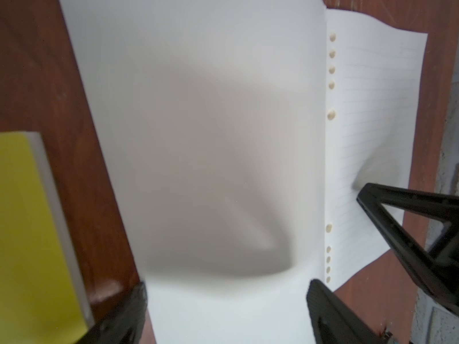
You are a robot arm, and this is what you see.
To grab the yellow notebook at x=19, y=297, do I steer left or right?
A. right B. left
B
